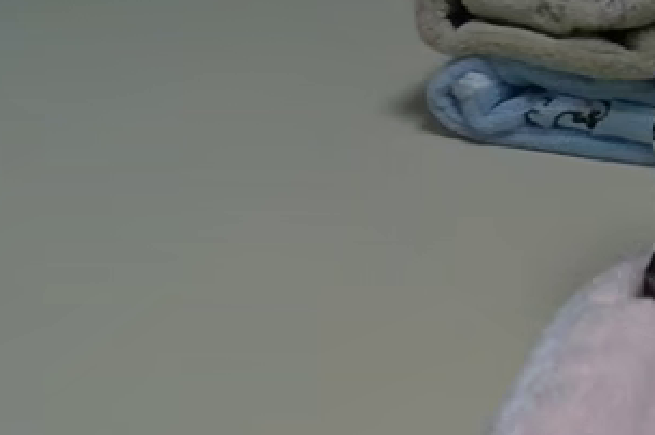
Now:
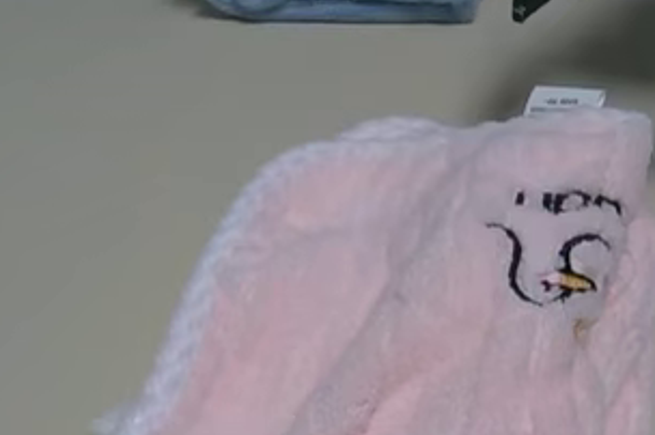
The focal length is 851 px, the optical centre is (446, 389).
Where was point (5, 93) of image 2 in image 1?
[225, 194]
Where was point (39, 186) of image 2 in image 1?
[256, 309]
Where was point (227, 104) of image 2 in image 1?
[455, 237]
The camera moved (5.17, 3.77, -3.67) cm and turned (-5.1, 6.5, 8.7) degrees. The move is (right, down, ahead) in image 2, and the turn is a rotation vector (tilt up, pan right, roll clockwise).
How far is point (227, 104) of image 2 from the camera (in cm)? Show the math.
Match in image 1: (455, 237)
Lens distortion: small
Corrected for the turn = (455, 237) rotated by (5.1, -6.5, -8.7) degrees = (328, 164)
Parallax in x = 328 - 227 = 101 px
Pixels from centre = 328 - 446 = -118 px
Depth = (focal length * move right - pixels from centre * move ahead) / parallax = (851 * 5.17 - (-118) * (-3.67)) / 101 = (4399.67 - 433.06) / 101 = 3966.61 / 101 = 39.3 cm
